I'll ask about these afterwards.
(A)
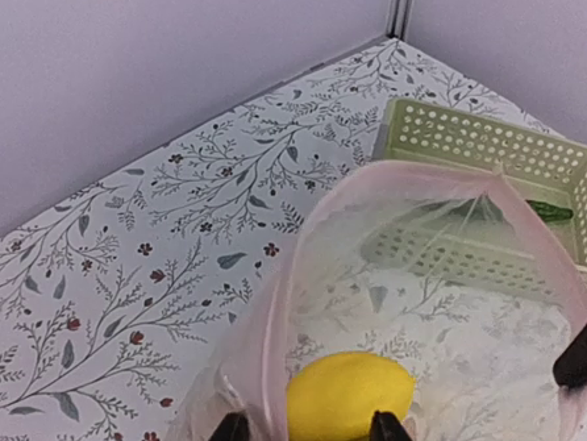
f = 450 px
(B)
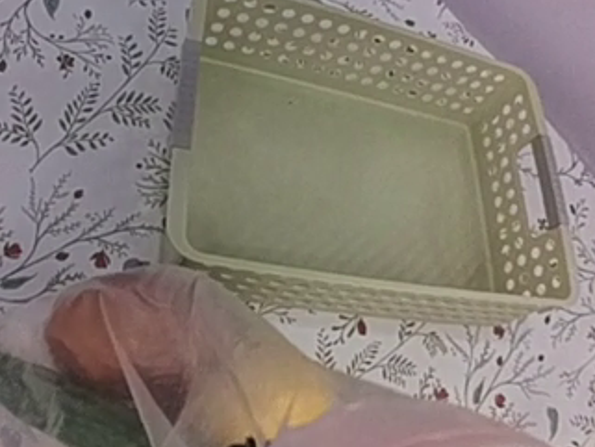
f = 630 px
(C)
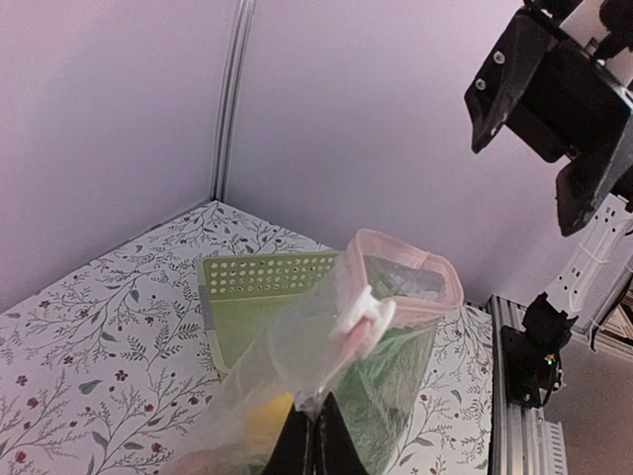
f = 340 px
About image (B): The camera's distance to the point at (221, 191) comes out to 43.5 cm.
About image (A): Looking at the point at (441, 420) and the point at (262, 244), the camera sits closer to the point at (441, 420).
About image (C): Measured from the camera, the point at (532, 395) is 43.1 cm away.
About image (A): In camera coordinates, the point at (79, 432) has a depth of 35.5 cm.
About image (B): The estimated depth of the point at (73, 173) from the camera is 39.7 cm.
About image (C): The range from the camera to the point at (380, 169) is 69.6 cm.
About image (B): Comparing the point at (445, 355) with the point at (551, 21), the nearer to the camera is the point at (445, 355).
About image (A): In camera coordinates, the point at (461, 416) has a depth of 36.9 cm.
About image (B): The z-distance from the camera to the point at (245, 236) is 42.9 cm.
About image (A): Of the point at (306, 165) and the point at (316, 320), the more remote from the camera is the point at (306, 165).
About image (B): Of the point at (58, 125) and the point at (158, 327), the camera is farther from the point at (58, 125).
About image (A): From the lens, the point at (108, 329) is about 42.3 cm away.
